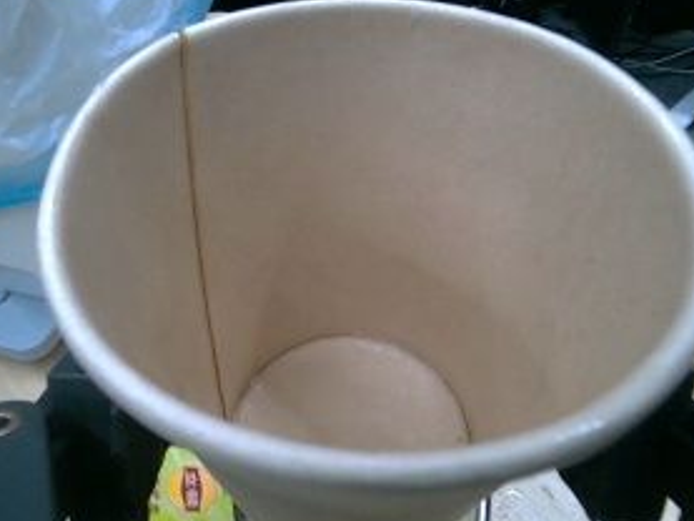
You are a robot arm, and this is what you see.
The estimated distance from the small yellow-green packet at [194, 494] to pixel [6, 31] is 18.0 centimeters.
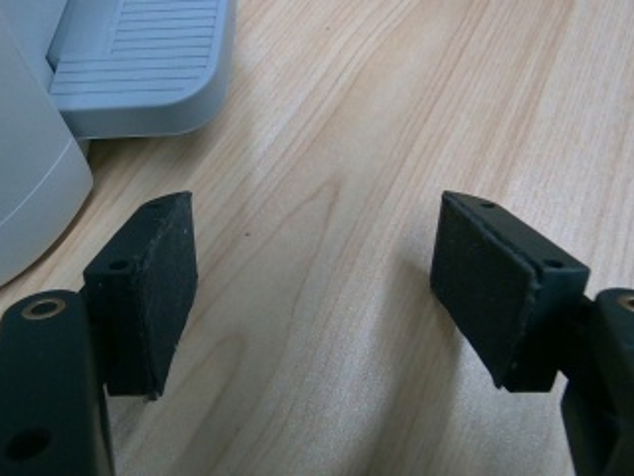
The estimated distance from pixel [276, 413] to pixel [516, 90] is 12.0 centimeters.
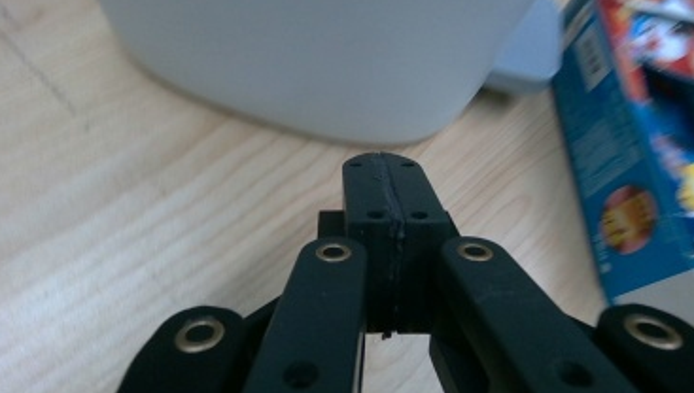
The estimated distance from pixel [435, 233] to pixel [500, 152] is 12.6 centimeters.
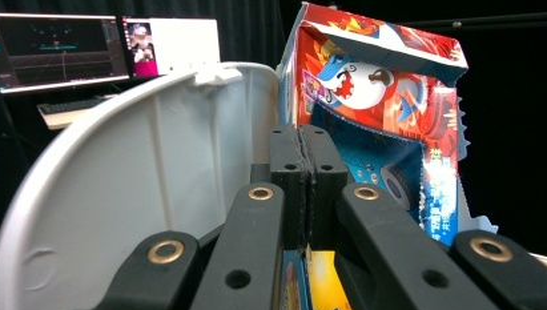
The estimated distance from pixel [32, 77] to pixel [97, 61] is 32.7 centimeters.
